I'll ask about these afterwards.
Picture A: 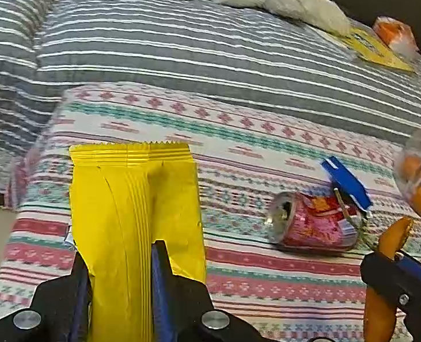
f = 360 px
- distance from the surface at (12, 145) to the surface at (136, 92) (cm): 22.4
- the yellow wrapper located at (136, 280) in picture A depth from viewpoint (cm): 10.6
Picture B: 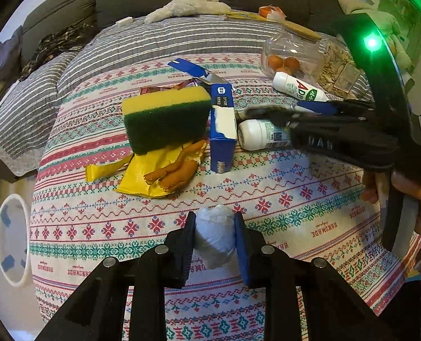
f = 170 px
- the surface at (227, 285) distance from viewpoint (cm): 13.6
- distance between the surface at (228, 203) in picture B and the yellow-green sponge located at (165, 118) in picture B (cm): 10.6
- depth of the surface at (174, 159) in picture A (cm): 14.0
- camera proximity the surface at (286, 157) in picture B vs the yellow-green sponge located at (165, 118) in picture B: yellow-green sponge located at (165, 118) in picture B
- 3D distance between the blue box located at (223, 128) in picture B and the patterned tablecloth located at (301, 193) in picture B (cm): 11.8
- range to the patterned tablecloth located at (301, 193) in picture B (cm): 18.3
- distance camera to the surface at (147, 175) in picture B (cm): 15.3
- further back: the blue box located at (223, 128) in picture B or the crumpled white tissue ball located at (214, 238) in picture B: blue box
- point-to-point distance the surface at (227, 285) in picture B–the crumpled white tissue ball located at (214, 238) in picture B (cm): 7.7
